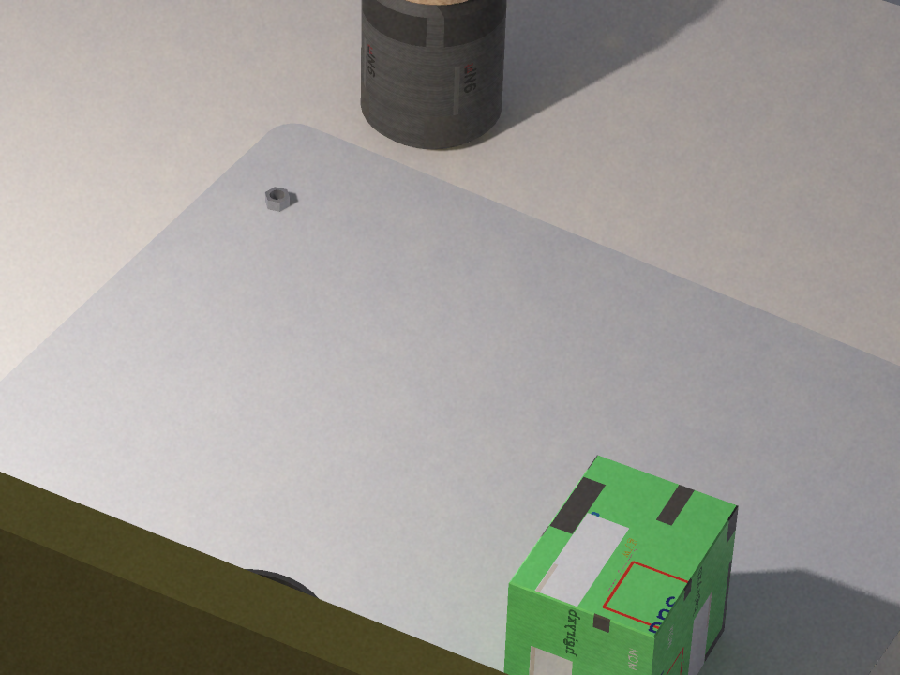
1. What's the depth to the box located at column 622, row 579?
The box located at column 622, row 579 sits 157 centimetres from the camera.
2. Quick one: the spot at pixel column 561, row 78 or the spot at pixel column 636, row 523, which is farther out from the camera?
In terms of distance to the camera, between the spot at pixel column 636, row 523 and the spot at pixel column 561, row 78 the larger belongs to the spot at pixel column 561, row 78.
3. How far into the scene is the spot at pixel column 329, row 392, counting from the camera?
Seen from the camera, the spot at pixel column 329, row 392 lies at a depth of 179 centimetres.
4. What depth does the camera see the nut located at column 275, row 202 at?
In this image, the depth of the nut located at column 275, row 202 is roughly 190 centimetres.
